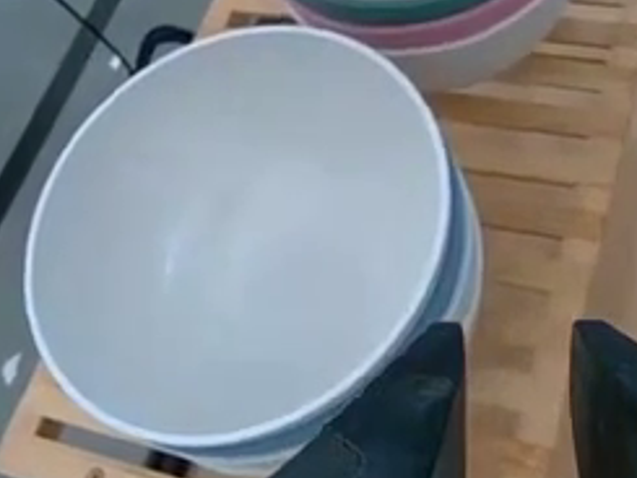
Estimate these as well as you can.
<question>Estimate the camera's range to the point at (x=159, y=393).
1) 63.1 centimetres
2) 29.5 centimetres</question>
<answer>2) 29.5 centimetres</answer>
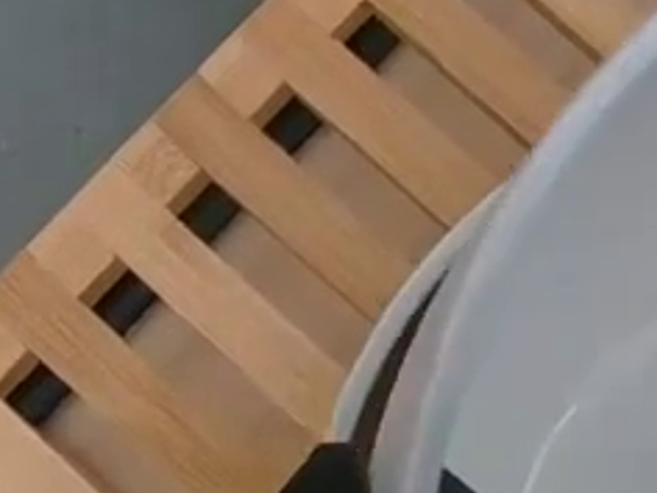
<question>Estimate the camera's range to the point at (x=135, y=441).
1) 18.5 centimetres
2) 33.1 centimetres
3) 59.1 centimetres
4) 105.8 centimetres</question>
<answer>1) 18.5 centimetres</answer>
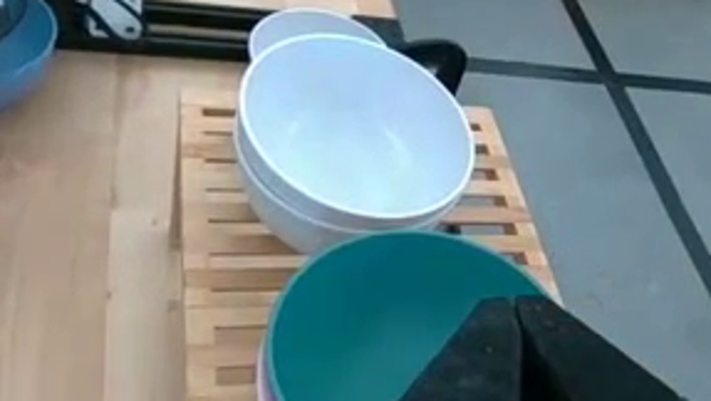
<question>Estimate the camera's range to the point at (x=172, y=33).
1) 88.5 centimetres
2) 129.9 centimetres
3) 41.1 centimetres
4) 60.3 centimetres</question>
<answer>1) 88.5 centimetres</answer>
